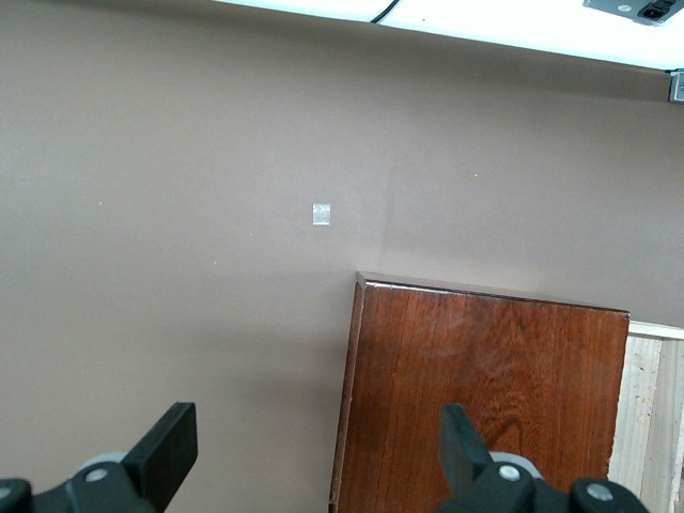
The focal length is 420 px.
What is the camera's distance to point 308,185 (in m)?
0.59

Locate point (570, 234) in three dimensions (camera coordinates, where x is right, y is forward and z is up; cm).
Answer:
(32.9, 60.2, 3.9)

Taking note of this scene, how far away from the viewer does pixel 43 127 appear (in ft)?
1.90

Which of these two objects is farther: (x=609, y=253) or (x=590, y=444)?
(x=609, y=253)

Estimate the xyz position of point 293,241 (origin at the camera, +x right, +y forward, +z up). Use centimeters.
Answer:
(-7.4, 59.1, 2.9)

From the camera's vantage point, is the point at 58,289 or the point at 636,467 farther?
the point at 58,289

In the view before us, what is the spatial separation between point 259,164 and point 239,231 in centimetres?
9.9

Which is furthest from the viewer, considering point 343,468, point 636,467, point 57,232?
point 57,232

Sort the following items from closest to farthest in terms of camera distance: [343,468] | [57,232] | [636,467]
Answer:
[343,468]
[636,467]
[57,232]

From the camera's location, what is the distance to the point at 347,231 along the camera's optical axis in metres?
0.59

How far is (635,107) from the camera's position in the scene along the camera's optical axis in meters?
0.60

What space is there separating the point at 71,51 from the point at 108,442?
0.56 meters

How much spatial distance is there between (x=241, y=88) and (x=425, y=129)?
0.27 m

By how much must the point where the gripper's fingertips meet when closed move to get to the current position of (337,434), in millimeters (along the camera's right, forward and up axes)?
(-1, 422, -184)

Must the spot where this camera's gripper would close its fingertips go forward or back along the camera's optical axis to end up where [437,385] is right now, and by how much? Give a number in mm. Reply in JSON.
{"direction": "forward", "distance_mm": 223}

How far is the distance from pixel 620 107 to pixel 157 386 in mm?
783

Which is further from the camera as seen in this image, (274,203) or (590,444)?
(274,203)

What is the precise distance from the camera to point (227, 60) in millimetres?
584

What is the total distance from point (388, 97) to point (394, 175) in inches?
4.41

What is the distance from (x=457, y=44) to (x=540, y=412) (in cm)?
49.8

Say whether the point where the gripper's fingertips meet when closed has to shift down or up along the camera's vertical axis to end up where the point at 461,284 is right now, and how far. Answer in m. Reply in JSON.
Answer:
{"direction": "up", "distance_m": 0.029}

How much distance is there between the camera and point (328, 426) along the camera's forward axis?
0.59 metres

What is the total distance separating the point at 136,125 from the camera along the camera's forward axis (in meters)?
0.58

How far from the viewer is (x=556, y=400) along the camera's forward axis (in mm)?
391

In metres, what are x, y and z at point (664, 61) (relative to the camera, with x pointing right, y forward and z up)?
(0.451, 0.582, 0.282)

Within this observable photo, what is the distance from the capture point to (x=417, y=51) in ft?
1.94

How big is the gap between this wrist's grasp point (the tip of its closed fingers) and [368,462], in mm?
258
